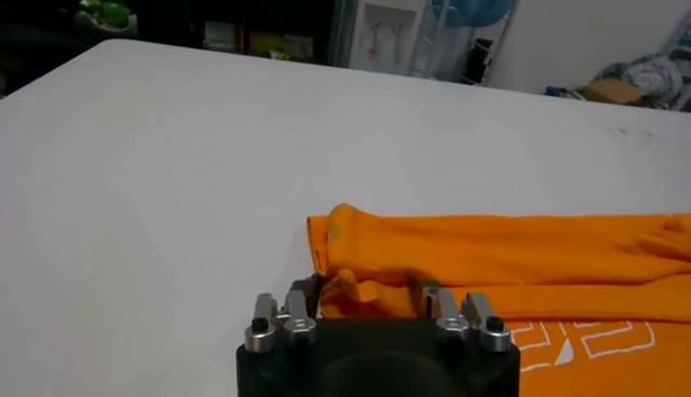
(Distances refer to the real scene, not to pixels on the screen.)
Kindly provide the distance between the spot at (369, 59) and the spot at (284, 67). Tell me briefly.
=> Straight line: 116.8 centimeters.
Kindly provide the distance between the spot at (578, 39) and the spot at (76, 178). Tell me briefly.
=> Straight line: 262.0 centimeters.
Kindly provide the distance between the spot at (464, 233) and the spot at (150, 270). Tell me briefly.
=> Straight line: 22.7 centimeters.
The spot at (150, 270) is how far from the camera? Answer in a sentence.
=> That's 22.1 centimeters.
